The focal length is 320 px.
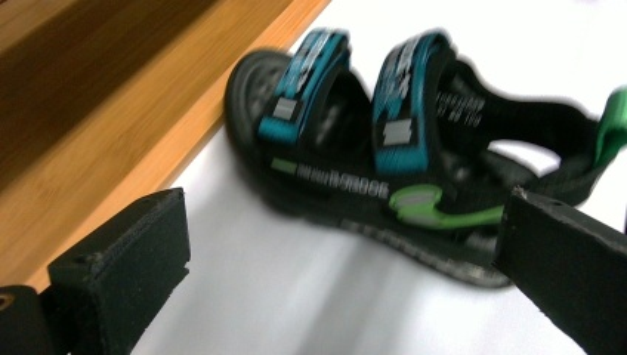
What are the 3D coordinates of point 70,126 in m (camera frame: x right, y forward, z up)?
(-0.152, 0.199, 0.032)

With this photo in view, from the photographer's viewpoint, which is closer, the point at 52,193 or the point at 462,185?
the point at 462,185

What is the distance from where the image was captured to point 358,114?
175mm

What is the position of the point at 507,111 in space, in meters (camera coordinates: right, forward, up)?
(0.087, 0.143, 0.030)

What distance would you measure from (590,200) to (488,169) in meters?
0.085

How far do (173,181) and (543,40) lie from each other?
291mm

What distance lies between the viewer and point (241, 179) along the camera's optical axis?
19.1 cm

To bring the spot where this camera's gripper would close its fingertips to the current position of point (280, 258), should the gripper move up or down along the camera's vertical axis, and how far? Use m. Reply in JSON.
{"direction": "down", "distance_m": 0.036}

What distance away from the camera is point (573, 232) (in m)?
0.064

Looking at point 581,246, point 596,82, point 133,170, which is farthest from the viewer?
point 596,82

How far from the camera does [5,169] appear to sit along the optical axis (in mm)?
185

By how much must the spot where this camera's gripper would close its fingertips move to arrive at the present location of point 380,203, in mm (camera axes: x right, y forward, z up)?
(19, 26, -4)

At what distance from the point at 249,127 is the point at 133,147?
0.079 meters

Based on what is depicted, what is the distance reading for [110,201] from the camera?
175 mm

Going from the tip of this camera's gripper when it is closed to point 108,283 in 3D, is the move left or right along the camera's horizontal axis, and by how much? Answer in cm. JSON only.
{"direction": "left", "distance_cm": 4.6}

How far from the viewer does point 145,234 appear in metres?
0.067

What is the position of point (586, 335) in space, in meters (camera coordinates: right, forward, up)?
(0.053, 0.063, -0.031)

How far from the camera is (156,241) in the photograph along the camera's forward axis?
2.79 inches

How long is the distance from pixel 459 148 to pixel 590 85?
0.494 feet

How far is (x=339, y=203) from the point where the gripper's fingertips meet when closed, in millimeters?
43

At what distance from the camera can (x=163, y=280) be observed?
0.074m

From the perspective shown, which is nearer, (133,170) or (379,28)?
(133,170)

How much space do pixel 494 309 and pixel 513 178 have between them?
69 mm

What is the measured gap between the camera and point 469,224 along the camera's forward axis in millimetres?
134

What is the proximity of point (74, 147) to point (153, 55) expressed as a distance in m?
0.081

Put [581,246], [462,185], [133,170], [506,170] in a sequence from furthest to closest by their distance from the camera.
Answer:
[133,170], [506,170], [462,185], [581,246]

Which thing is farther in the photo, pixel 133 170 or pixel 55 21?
pixel 55 21
